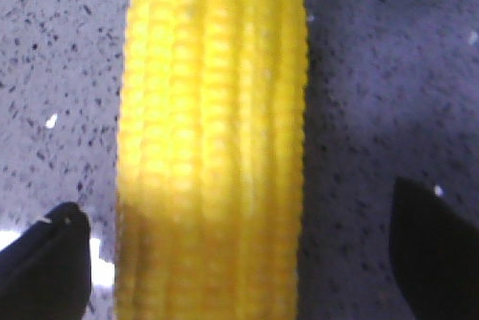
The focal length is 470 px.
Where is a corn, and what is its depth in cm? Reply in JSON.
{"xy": [211, 133], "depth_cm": 11.3}
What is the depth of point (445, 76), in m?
0.159
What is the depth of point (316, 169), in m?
0.157
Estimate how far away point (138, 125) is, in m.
0.119
